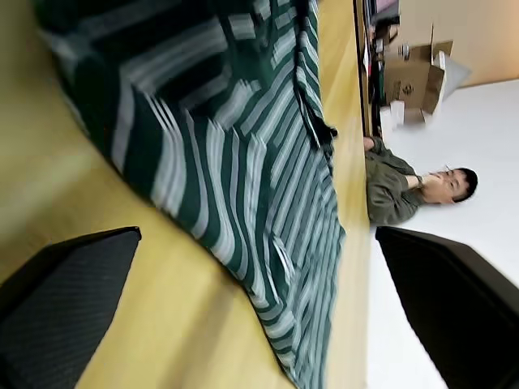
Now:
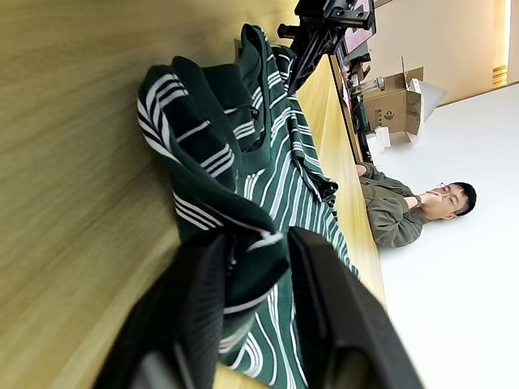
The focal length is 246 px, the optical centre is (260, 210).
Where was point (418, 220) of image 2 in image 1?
[414, 200]
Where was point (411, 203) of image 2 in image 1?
[411, 182]
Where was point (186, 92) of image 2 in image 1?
out of view
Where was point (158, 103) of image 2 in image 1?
out of view
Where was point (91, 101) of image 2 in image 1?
out of view
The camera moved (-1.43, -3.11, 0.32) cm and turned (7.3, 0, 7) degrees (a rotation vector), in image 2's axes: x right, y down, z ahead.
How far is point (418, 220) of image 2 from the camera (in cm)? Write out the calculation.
Same point in image 1: (414, 200)
Lens distortion: small
Without the rotation = (414, 200) rotated by (-7.3, 0, -7) degrees = (413, 213)
Parallax in y = 213 − 220 = -7 px, too small to triangulate
Depth ≈ 113.5 cm
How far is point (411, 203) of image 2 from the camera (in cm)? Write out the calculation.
Same point in image 1: (411, 182)
Lens distortion: small
Without the rotation = (411, 182) rotated by (-7.3, 0, -7) degrees = (407, 195)
Parallax in y = 195 − 203 = -8 px, too small to triangulate
Depth ≈ 114.7 cm
